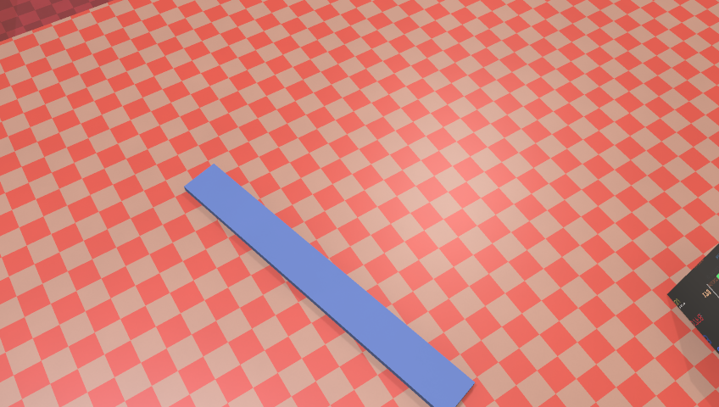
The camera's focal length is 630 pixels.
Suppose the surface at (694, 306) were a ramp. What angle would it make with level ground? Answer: 90 deg
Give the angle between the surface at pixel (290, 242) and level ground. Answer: 0 deg
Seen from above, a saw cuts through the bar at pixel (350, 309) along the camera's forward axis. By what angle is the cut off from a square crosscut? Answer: 42 deg
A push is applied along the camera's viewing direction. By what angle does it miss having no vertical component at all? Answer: 57 deg
